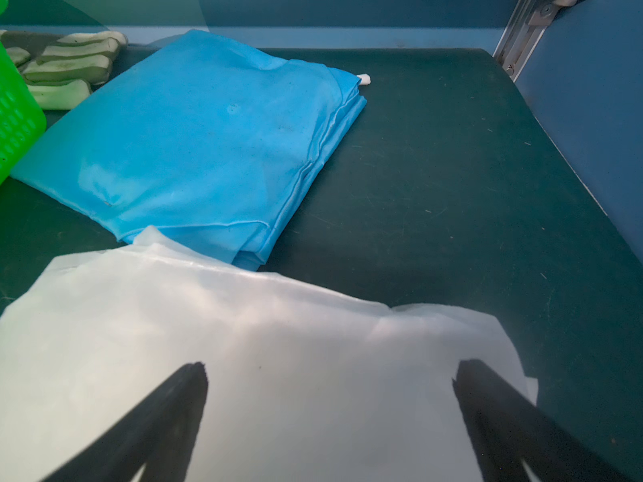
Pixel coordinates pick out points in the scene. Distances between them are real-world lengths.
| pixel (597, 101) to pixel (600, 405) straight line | 28.3 centimeters |
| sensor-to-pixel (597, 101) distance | 27.4 centimeters |
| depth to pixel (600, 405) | 15.7 centimeters |
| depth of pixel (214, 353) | 15.3 centimeters |
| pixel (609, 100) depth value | 26.3 centimeters |
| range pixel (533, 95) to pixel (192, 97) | 42.3 centimeters |
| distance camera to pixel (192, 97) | 25.8 centimeters |
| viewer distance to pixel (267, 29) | 36.6 centimeters |
